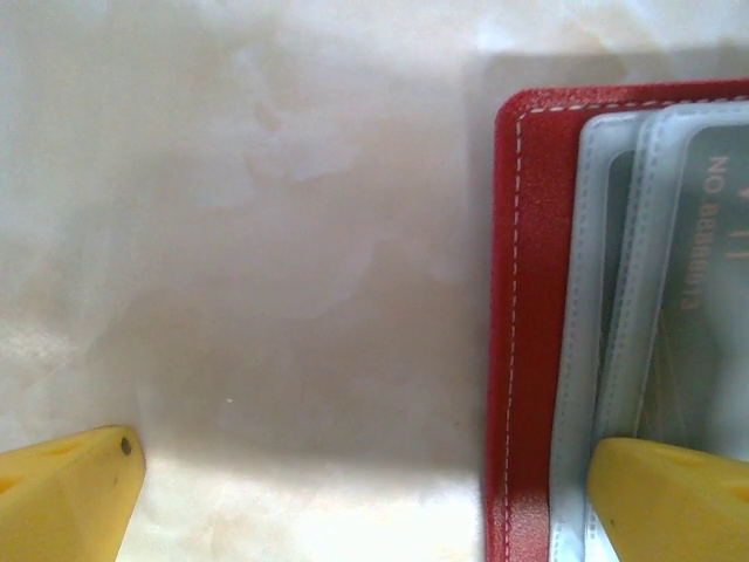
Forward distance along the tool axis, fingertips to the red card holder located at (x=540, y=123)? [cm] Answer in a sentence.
The fingertips would come level with the red card holder after a forward move of 0.8 centimeters.
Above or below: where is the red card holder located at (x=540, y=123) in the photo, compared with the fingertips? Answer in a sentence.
In the photo, the red card holder located at (x=540, y=123) is above the fingertips.
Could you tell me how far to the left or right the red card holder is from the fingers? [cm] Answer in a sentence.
The left/right gap between the gripper fingers and the red card holder measures 2.7 centimeters to the right.
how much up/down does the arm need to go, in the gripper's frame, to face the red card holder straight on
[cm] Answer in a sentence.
From the hand camera's perspective, the red card holder is offset from the gripper centerline by 6.3 centimeters up.
